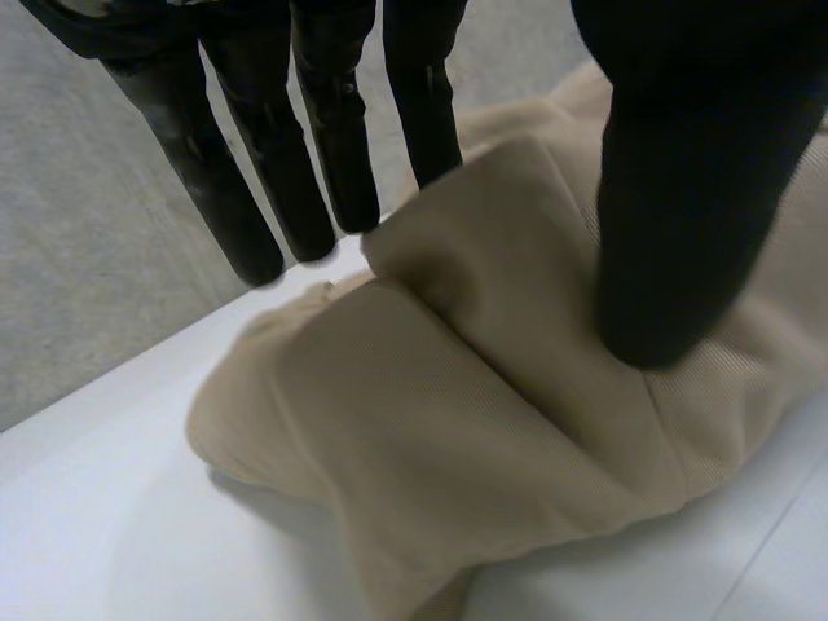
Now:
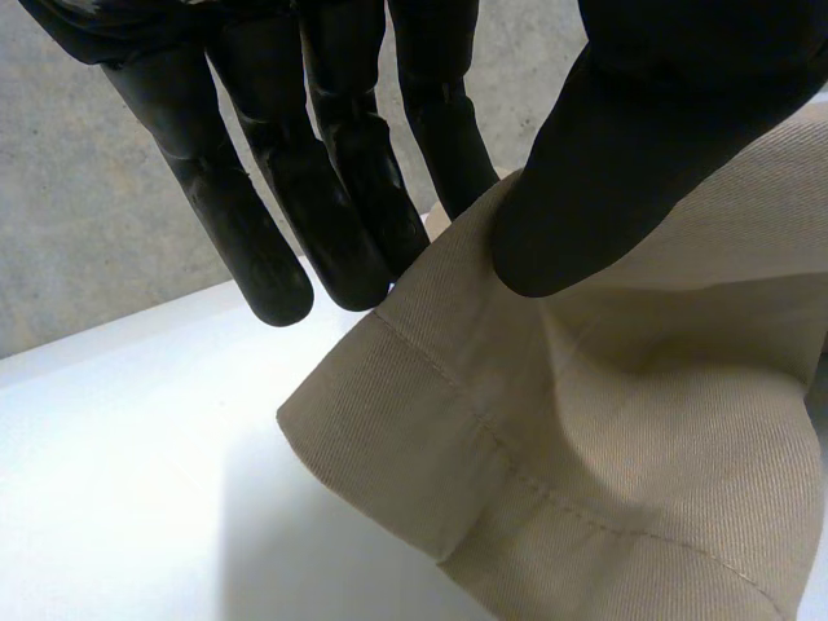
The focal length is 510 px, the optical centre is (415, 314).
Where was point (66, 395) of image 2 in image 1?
out of view
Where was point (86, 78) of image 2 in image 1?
out of view
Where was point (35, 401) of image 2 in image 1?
out of view
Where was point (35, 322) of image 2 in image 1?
out of view
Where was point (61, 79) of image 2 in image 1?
out of view
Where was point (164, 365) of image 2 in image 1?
out of view
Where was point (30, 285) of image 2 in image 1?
out of view
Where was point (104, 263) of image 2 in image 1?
out of view
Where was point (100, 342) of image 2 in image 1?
out of view
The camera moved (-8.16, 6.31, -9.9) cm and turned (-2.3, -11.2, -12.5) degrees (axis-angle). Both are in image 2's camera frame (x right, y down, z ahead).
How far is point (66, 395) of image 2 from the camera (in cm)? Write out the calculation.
Match in image 1: out of view, so can't triangulate
Depth by eye ≈ 45.7 cm
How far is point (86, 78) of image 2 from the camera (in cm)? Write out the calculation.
Match in image 1: out of view, so can't triangulate
Depth by eye ≈ 54.2 cm
